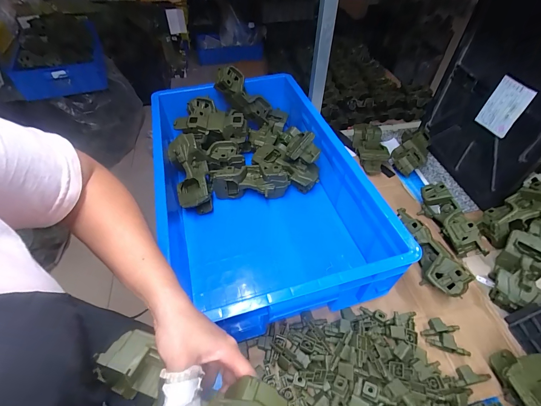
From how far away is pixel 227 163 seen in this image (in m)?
0.722

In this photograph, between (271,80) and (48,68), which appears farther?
(48,68)

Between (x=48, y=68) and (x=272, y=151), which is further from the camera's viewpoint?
(x=48, y=68)

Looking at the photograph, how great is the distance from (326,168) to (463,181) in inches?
14.78

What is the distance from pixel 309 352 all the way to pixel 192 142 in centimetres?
49.7

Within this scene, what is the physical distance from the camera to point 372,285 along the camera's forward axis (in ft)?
1.723

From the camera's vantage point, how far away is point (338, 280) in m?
0.403

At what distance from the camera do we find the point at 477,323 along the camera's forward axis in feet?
1.665

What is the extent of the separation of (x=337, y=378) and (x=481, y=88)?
2.252ft

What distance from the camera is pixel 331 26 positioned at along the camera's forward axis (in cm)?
62.9

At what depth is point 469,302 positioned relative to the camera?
1.752 feet

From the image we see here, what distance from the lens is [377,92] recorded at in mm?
1727

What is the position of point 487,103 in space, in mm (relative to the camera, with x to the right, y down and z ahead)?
(474, -218, 610)

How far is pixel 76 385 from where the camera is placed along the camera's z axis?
185mm

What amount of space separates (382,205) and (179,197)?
0.434 metres

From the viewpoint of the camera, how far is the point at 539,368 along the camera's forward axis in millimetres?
402

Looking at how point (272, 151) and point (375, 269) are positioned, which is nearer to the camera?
point (375, 269)

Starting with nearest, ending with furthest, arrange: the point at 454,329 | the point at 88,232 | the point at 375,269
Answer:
the point at 88,232, the point at 375,269, the point at 454,329

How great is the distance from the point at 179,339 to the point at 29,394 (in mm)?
107

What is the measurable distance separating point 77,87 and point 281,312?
66.62 inches

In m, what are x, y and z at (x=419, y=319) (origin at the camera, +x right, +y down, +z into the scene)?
(0.276, 0.216, 0.518)

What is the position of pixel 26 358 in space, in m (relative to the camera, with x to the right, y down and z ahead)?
(-0.140, 0.090, 0.161)

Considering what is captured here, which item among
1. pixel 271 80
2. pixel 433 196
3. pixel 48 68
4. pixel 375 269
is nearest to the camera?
pixel 375 269
